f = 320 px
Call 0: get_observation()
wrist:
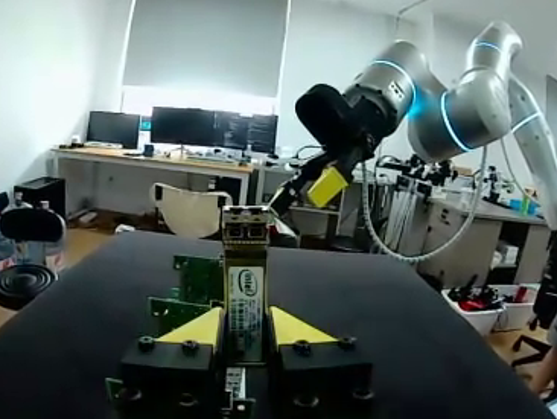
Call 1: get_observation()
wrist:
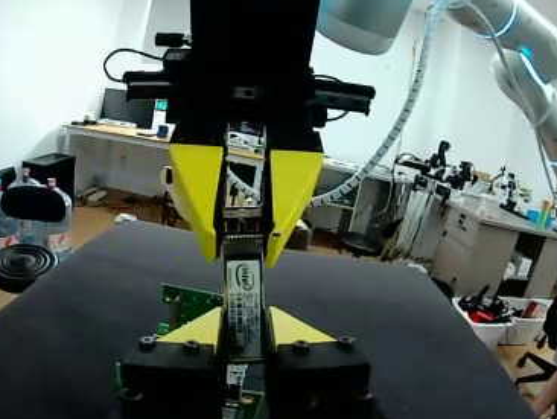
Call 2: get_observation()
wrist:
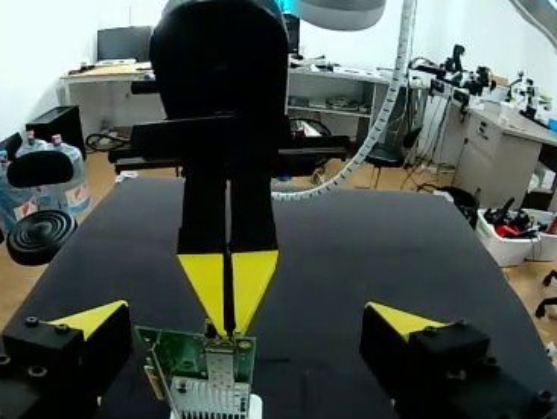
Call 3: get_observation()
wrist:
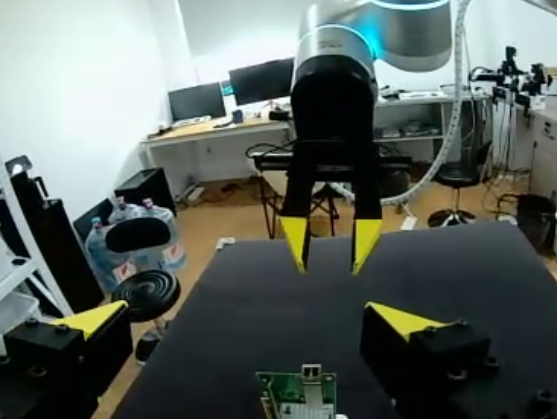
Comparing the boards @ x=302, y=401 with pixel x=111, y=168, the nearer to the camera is the boards @ x=302, y=401.
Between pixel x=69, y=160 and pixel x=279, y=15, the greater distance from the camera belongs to pixel x=279, y=15.
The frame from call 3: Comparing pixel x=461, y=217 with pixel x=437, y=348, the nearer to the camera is pixel x=437, y=348.
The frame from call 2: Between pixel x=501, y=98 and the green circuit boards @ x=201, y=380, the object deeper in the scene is pixel x=501, y=98.
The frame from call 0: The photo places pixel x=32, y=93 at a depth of 1.9 meters.
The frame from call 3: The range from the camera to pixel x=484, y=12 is 2.1 meters.
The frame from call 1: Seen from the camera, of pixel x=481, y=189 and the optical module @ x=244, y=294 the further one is pixel x=481, y=189.
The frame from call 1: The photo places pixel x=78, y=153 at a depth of 2.5 meters.
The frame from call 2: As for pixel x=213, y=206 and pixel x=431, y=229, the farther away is pixel x=431, y=229.
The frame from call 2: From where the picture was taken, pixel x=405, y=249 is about 0.5 meters away.
